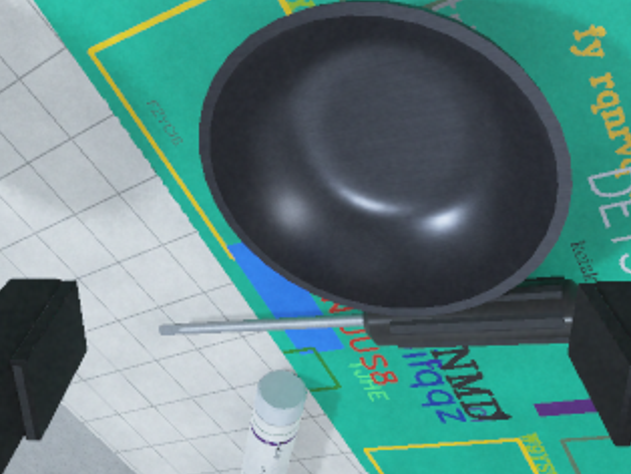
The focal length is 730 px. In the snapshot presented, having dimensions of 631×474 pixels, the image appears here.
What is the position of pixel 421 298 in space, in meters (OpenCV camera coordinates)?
(0.029, 0.017, 0.204)

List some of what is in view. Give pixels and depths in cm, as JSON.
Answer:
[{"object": "screwdriver", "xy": [485, 324], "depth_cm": 21.2}, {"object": "marker", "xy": [270, 438], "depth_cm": 28.1}, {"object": "bowl", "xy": [384, 157], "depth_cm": 20.2}]

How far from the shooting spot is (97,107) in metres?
0.226

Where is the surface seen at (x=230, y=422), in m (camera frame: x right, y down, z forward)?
(-0.037, 0.080, 0.319)

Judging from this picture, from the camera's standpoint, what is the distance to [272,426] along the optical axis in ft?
0.903

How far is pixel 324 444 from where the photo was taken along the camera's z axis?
0.309 m

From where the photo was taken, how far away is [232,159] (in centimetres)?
19.6

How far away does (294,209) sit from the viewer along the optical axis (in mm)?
211

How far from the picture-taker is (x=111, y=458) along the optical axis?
2.209 m

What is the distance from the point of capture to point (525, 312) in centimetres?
20.8

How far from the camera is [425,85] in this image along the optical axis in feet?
0.604
